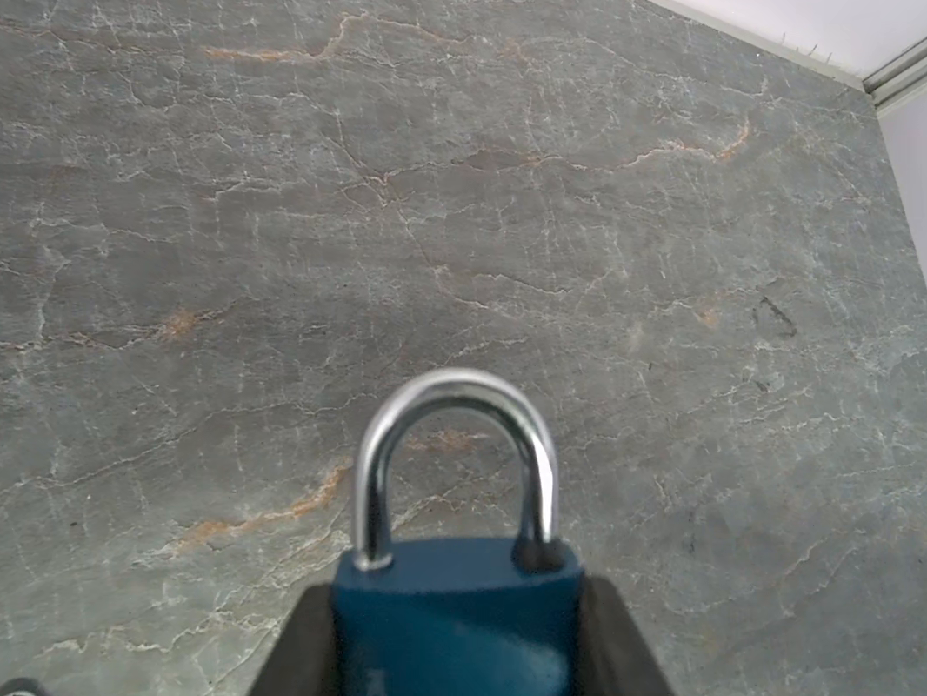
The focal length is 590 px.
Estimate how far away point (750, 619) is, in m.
0.390
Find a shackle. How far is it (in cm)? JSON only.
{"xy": [448, 388], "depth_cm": 8.8}
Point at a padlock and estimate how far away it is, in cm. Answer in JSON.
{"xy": [454, 612], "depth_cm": 8.4}
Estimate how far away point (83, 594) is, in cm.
26.2
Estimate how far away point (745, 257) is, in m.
0.506
